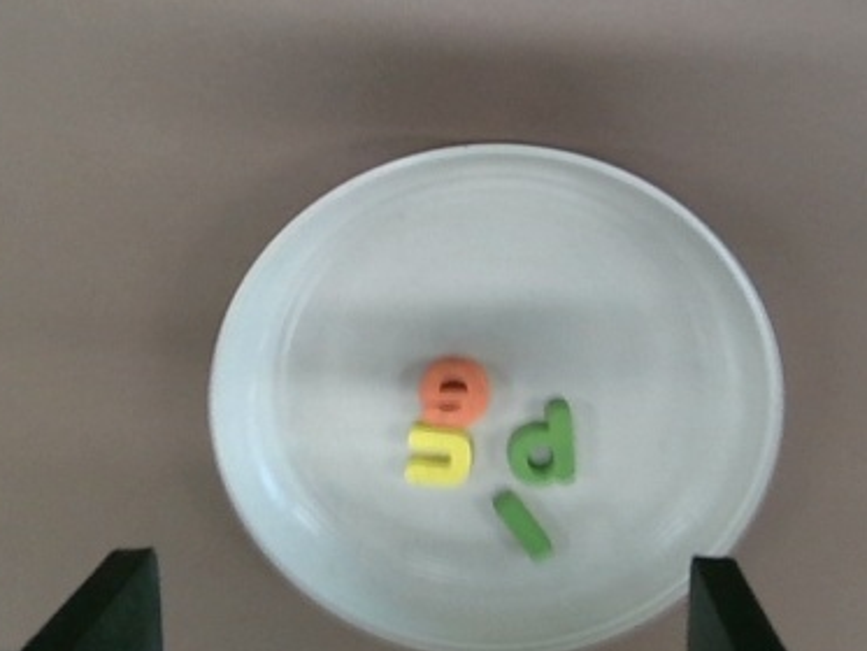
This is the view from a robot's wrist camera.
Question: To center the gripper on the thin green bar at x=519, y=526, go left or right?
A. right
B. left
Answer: A

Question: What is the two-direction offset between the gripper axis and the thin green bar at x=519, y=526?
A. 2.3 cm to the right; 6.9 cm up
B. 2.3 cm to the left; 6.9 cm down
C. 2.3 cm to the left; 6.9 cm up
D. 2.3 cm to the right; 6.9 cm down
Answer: D

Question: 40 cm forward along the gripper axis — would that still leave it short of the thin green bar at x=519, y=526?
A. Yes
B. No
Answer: B

